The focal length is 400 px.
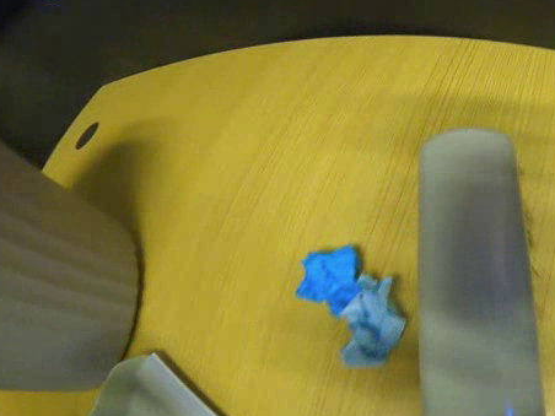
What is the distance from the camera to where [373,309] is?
24.4 cm

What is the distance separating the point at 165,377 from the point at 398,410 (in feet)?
0.700

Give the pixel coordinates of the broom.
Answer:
(478,325)

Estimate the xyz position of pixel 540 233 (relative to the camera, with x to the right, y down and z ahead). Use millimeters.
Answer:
(180, 14, 228)

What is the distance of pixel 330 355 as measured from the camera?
0.258 meters

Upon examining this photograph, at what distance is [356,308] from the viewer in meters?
0.248

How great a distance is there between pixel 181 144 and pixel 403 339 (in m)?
0.376

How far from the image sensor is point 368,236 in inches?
11.33

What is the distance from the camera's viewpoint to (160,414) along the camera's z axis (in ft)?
1.021

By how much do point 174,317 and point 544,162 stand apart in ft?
1.148

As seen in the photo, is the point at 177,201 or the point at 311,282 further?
the point at 177,201

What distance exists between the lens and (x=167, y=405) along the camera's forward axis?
1.017ft

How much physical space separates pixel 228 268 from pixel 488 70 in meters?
0.315

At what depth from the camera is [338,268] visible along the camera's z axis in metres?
0.271

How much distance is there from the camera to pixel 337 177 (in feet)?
1.086

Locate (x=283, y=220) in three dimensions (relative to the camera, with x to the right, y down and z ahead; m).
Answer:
(0.005, 0.012, 0.335)

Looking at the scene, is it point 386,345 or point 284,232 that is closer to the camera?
point 386,345
